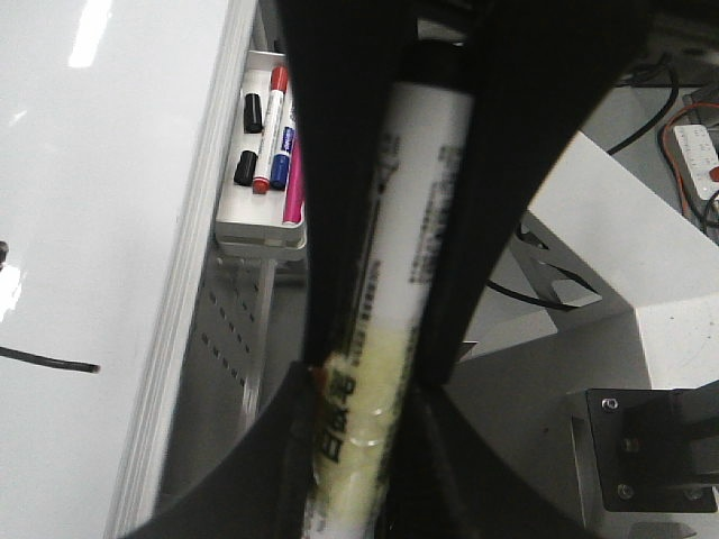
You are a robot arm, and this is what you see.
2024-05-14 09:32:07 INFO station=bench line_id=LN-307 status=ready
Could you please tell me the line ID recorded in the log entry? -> LN-307
hey which is further back, the white marker located at 421,203 or the small white tray located at 260,230 -> the small white tray
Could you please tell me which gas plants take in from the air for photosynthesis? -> Carbon dioxide
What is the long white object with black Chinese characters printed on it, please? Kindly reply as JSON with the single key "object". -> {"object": "marker pen"}
For my depth test, please say which of the spot at pixel 10,449 and the spot at pixel 80,244 is the farther object. -> the spot at pixel 80,244
depth check: the spot at pixel 454,109 beyond the whiteboard located at 90,224? Return a boolean. -> false
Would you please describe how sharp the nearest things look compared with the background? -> The nearest things look blurry, while the background is noticeably sharper.
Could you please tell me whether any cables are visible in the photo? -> Yes, there are cables.
What is the depth value of the spot at pixel 179,225? A rough figure will do. -> ~30 cm
